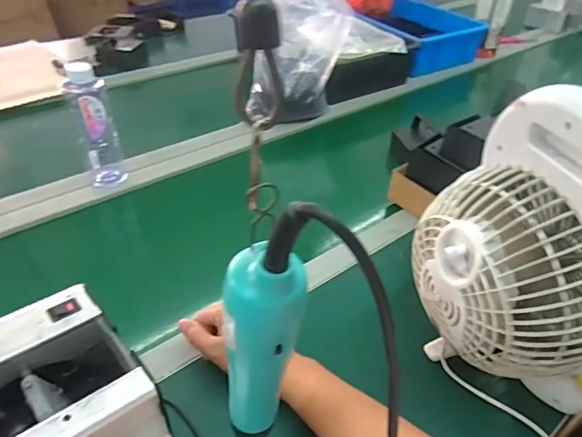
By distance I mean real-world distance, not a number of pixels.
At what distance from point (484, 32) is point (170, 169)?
92.4 centimetres

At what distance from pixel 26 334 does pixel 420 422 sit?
0.382m

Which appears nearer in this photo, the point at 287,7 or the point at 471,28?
the point at 287,7

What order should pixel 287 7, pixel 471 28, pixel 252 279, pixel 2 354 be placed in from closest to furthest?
pixel 252 279 < pixel 2 354 < pixel 287 7 < pixel 471 28

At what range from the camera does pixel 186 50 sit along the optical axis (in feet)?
4.591

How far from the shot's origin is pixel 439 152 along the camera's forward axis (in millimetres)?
637

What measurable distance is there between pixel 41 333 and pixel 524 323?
14.51 inches

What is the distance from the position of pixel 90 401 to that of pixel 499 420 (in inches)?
15.00

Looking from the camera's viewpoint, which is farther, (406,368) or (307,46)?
(307,46)

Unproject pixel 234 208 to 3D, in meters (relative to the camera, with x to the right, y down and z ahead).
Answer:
(-0.108, -0.016, 0.913)

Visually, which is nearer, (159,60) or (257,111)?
(257,111)

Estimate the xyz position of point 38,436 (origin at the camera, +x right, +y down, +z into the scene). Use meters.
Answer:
(-0.150, 0.131, 0.274)

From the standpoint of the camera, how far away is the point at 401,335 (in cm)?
51.5

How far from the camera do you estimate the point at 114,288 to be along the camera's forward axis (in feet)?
2.873

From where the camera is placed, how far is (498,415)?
44.2 cm

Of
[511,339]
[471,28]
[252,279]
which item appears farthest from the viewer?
[471,28]

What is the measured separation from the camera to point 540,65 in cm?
166.4

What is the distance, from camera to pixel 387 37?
105.1 centimetres

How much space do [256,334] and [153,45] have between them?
4.311ft

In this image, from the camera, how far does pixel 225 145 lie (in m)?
0.857

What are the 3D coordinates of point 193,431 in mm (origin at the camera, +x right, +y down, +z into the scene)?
(-91, 201, 424)

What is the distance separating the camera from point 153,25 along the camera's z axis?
1.324 meters

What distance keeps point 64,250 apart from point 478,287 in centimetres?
68.7
